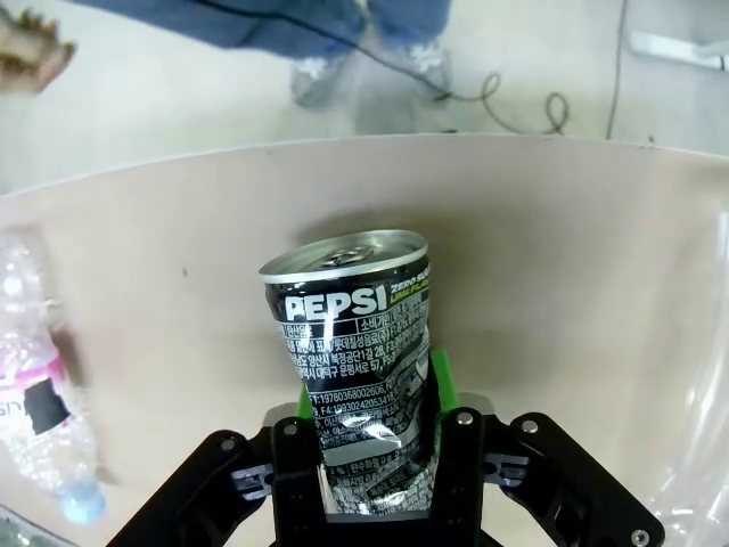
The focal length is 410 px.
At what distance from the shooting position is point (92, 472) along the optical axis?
0.657ft

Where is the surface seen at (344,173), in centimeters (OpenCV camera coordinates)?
(-0.7, -3.8, 14.3)

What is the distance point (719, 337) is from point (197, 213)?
9.43 inches

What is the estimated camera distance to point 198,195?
15.1 centimetres

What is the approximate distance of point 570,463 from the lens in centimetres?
8.5

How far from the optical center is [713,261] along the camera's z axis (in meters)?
0.133

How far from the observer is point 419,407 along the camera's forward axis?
118 millimetres

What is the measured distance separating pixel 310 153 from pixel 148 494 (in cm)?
22.7

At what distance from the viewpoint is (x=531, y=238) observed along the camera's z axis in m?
0.142

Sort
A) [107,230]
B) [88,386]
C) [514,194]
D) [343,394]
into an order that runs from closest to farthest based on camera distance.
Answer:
[343,394] < [514,194] < [107,230] < [88,386]

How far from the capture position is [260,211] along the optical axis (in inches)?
5.92

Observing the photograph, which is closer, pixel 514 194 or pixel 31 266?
pixel 514 194

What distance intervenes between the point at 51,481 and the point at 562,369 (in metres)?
0.273

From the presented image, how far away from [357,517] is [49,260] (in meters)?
0.194

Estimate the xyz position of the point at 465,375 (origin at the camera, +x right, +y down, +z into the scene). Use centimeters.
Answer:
(4.0, 3.8, 16.1)

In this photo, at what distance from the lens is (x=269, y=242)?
0.503 feet

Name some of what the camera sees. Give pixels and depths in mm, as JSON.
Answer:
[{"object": "can", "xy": [354, 343], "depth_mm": 104}]

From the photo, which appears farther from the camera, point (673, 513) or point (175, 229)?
point (673, 513)
